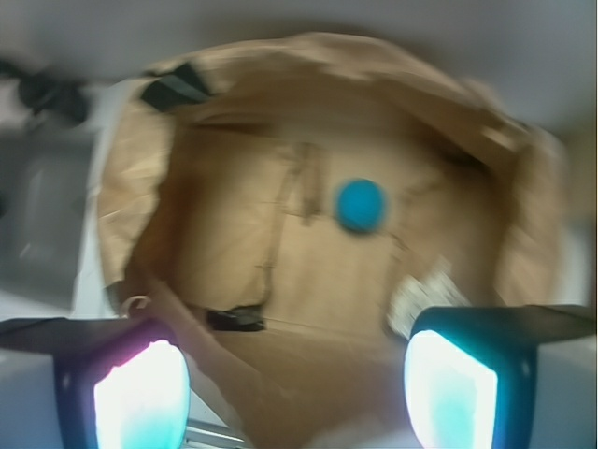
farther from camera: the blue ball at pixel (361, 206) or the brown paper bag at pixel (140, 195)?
The blue ball is the farther one.
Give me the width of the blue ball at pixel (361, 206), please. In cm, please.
Around 3.8 centimetres across.
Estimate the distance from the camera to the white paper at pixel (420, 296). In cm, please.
24.6 centimetres or so.
